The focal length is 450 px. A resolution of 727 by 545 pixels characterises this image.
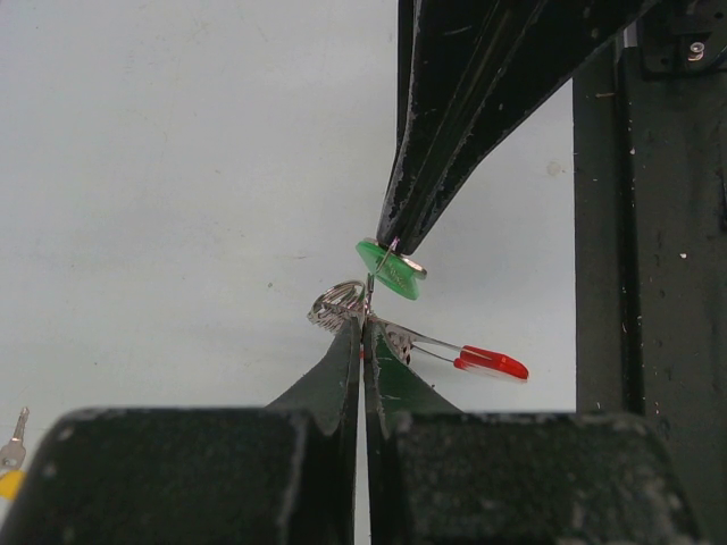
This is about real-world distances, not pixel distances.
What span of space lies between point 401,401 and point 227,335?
33.2 cm

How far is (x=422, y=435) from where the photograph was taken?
33 mm

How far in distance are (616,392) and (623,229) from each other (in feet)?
0.408

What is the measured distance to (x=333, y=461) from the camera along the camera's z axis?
0.050 m

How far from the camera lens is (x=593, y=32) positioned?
82 mm

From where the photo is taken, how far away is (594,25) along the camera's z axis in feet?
0.269

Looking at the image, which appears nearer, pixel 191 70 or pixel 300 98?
pixel 300 98

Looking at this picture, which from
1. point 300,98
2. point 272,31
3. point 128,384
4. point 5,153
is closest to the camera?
point 128,384

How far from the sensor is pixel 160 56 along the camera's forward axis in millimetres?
493

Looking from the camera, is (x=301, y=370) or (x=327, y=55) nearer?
(x=301, y=370)

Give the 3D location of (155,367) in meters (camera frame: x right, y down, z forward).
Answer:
(-0.190, 0.082, 0.394)

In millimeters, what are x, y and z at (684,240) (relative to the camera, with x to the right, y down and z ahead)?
(231, -26, 320)

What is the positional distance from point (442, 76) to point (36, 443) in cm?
48.2

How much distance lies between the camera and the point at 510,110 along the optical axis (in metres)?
0.097

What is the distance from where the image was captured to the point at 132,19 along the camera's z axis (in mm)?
519

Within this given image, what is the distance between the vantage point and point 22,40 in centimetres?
55.1

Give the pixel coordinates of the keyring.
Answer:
(337, 303)

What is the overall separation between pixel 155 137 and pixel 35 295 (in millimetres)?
201

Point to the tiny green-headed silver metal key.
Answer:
[389,270]
